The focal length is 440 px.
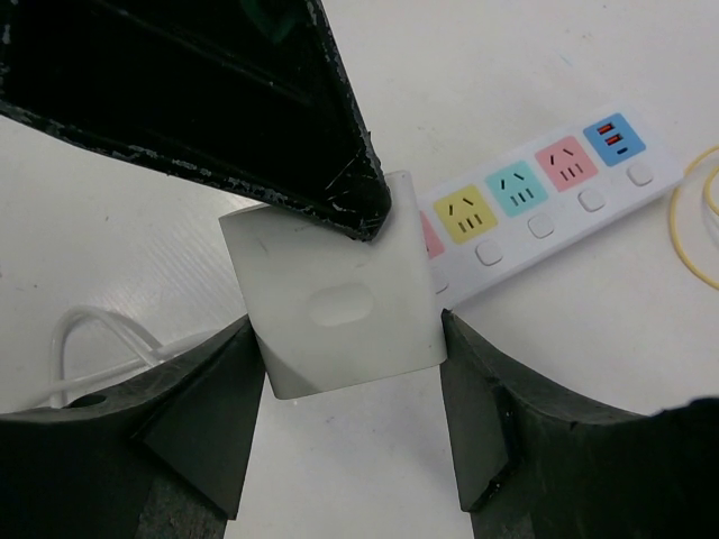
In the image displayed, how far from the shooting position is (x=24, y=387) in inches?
11.67

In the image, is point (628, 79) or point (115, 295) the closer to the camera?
point (115, 295)

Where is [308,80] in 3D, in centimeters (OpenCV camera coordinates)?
(-1.3, -3.9, 9.3)

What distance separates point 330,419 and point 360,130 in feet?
0.769

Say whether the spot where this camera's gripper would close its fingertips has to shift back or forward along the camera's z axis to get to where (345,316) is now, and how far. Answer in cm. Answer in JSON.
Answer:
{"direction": "back", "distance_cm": 2.7}

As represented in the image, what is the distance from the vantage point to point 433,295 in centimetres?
12.5

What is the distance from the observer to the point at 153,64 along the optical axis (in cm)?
8.2

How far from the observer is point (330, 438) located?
29.0 cm

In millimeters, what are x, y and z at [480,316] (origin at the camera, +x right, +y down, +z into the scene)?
(79, 35, 312)

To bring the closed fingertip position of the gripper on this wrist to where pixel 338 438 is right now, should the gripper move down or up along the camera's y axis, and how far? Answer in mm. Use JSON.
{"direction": "down", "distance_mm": 94}

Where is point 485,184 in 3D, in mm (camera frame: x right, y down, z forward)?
(81, -57, 307)

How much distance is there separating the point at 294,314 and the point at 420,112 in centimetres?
27.8

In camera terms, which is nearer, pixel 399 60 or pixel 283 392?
pixel 283 392

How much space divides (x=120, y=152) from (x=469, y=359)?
8.5 centimetres

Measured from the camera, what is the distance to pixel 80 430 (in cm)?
5.4

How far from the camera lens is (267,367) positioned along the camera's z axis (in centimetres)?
12.9

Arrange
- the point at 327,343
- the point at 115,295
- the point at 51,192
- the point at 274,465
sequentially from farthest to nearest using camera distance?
the point at 51,192
the point at 115,295
the point at 274,465
the point at 327,343

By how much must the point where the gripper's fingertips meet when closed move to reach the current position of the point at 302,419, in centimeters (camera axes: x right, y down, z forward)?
(-3.8, 8.3, 14.4)

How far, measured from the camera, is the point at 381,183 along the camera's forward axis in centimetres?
11.0

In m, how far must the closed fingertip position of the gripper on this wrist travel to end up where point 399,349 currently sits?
0.027

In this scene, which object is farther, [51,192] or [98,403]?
[51,192]

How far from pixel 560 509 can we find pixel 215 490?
7.4cm

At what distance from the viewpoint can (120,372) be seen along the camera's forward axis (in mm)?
299

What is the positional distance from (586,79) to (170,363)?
393 mm

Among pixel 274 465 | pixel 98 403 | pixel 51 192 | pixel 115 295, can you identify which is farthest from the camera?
pixel 51 192

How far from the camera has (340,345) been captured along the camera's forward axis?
126 millimetres

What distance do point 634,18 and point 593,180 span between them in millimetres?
188
